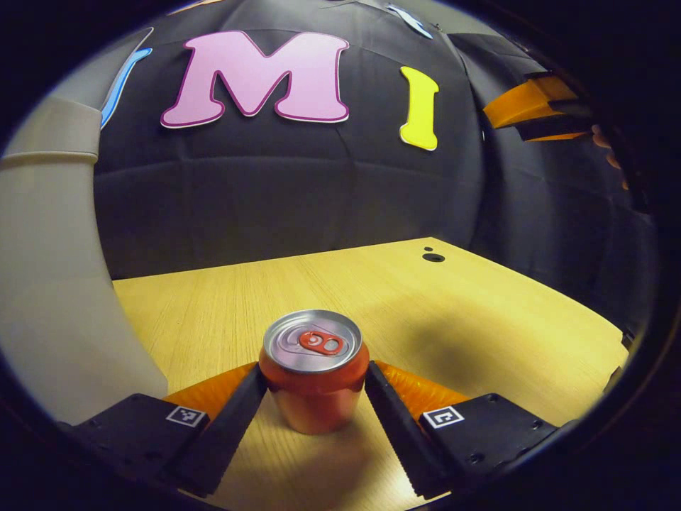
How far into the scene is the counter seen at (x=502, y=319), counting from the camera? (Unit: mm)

~294 mm

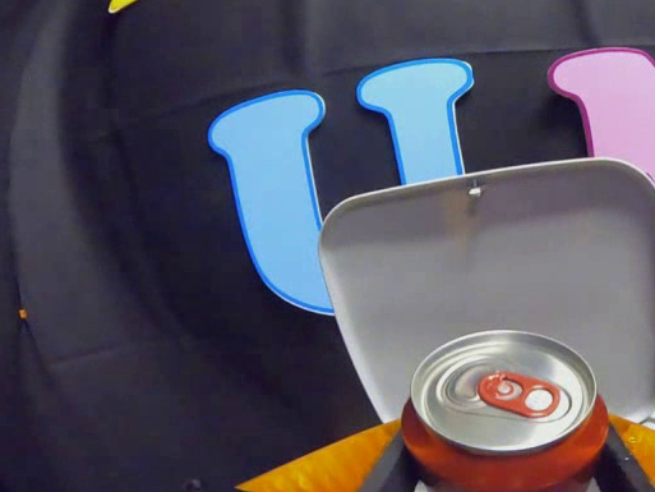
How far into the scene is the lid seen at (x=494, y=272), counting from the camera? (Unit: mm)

~201 mm

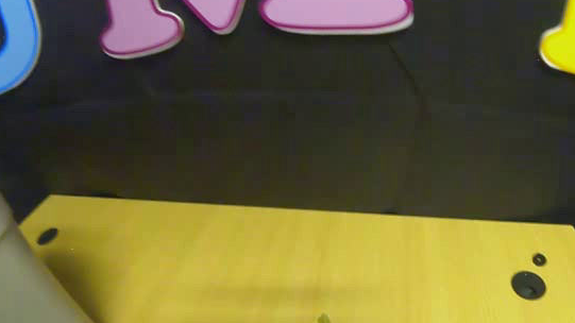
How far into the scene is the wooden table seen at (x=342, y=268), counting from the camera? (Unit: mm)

~429 mm

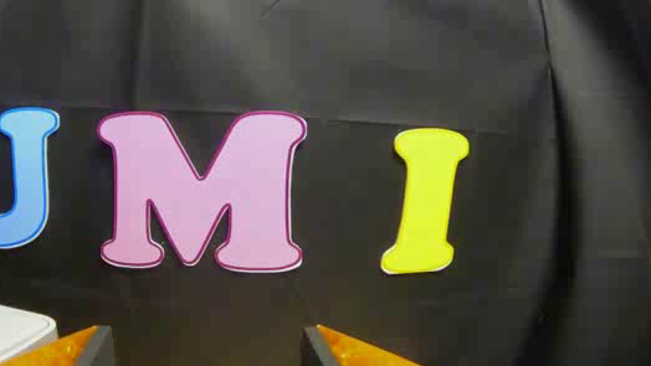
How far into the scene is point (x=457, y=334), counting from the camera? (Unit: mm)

~809 mm

